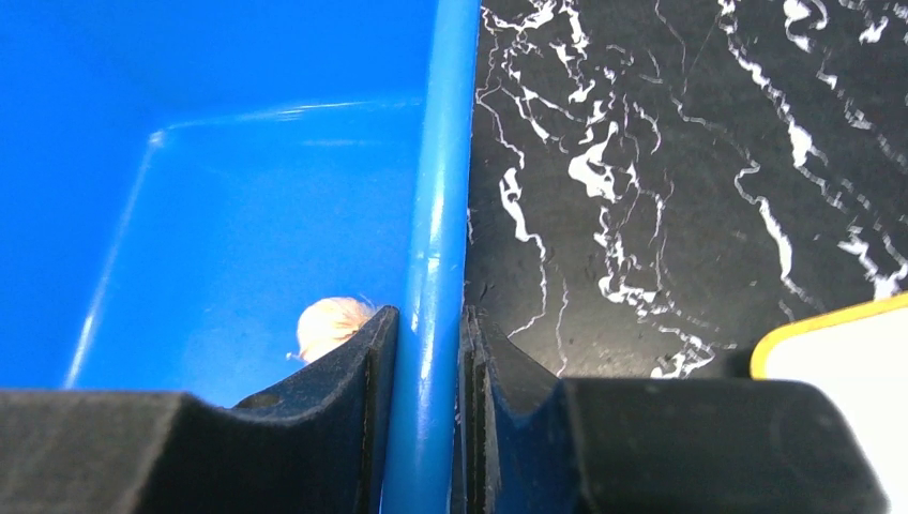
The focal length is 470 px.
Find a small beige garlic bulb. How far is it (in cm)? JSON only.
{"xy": [335, 316], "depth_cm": 23.7}
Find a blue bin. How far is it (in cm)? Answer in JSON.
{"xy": [235, 144], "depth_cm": 33.9}
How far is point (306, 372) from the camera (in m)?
0.09
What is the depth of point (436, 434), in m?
0.12
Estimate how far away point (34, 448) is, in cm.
3.1
